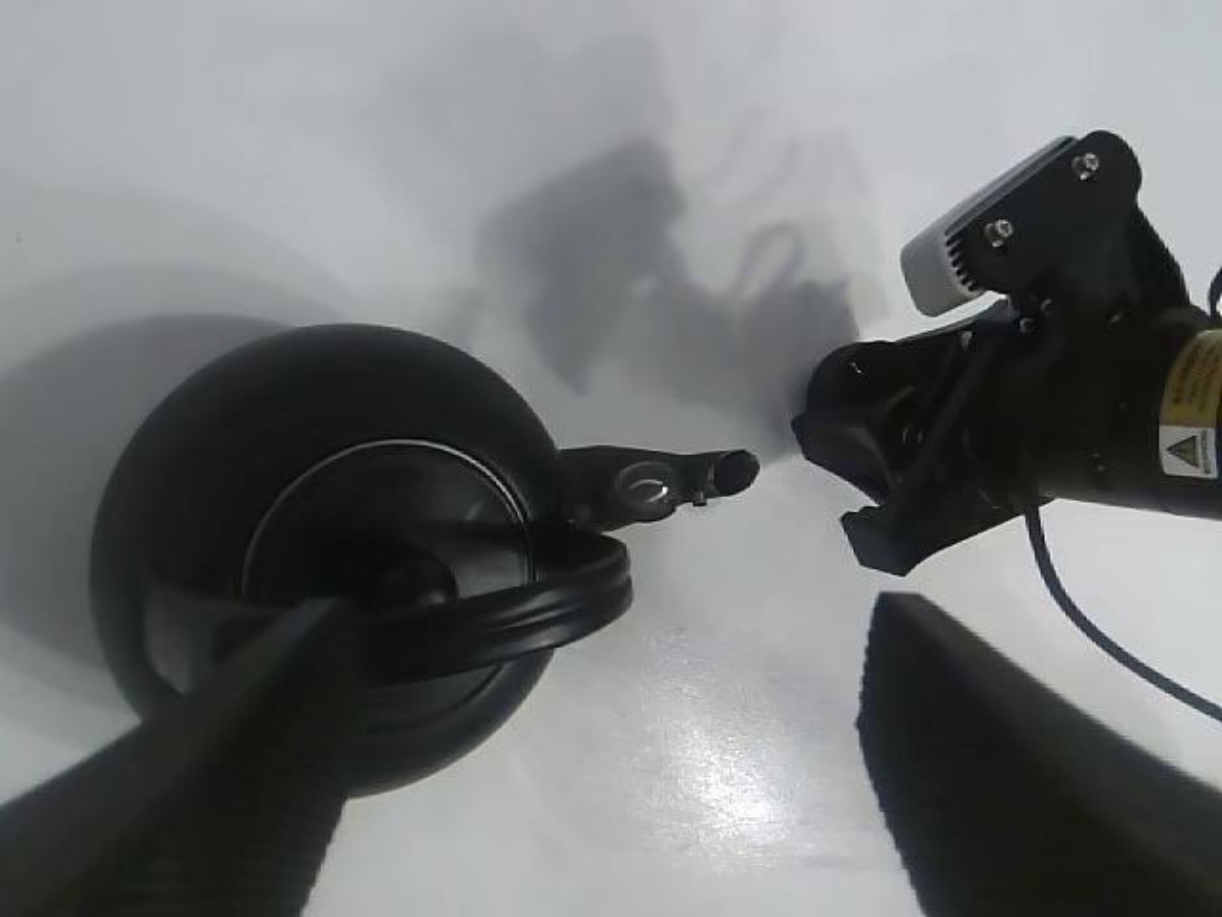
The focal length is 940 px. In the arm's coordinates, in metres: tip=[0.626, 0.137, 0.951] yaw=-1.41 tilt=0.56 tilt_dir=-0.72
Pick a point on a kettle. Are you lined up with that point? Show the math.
Kettle: pixel (316, 533)
Where the gripper would land: (376, 535)
Offset right in the picture ≈ -0.013 m
Offset up in the picture ≈ 0.000 m
Picture right, in the arm's axes = (cos(yaw), sin(yaw)) = (cos(-1.41), sin(-1.41)) = (0.160, -0.987)
Picture up, in the arm's axes = (-sin(yaw), cos(yaw)) = (0.987, 0.160)
Move = offset right · picture right + offset up · picture up = -0.013 · (0.160, -0.987) + 0.000 · (0.987, 0.160) = (-0.002, 0.013) m
Target = tip + move = (0.626, 0.137) + (-0.002, 0.013) = (0.624, 0.150) m
Distance to move = √((-0.002)² + 0.013²) = 0.013 m
Lined up (within 0.02 m)? 0.013 < 0.02, so yes
